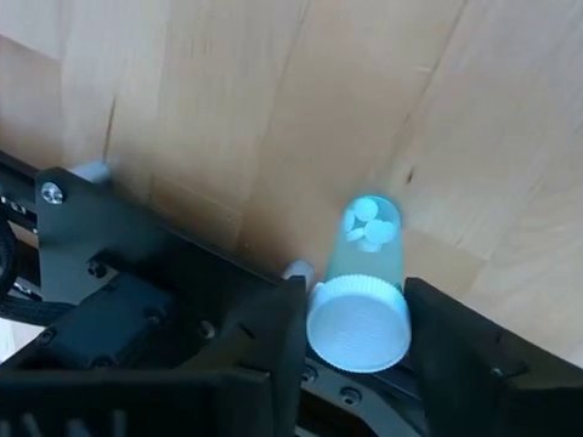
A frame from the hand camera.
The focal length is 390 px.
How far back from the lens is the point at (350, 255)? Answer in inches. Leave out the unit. 4.2
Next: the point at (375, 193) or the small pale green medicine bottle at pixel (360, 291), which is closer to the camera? small pale green medicine bottle at pixel (360, 291)
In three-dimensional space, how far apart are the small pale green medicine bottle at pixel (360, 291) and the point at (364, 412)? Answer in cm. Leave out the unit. 9.5
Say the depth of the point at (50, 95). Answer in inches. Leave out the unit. 7.1
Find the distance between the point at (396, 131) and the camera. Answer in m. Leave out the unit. 0.131
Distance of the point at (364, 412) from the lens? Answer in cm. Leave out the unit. 15.8
